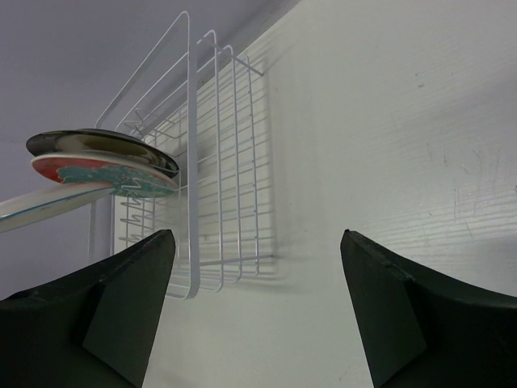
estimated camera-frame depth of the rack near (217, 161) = 47.2 cm
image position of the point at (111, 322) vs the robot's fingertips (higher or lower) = Lower
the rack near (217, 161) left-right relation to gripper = Left
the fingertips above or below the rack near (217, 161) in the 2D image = Below
